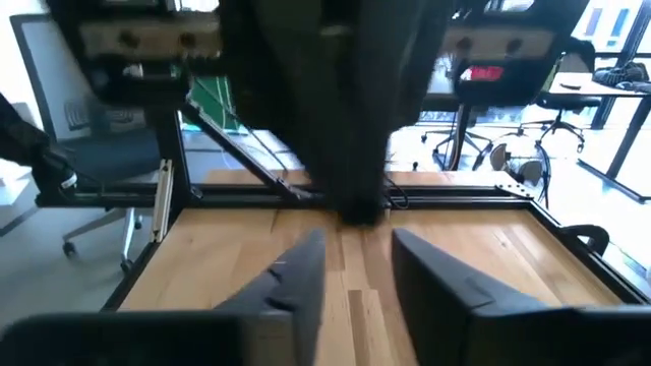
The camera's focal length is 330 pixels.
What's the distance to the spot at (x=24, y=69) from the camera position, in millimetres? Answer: 1518 millimetres
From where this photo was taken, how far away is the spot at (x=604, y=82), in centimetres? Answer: 251.0 centimetres
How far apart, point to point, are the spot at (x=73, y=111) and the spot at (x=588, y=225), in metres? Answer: 2.194 metres
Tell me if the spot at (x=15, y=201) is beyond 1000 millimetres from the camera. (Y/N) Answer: Y
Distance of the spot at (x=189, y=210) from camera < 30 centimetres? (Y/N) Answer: N
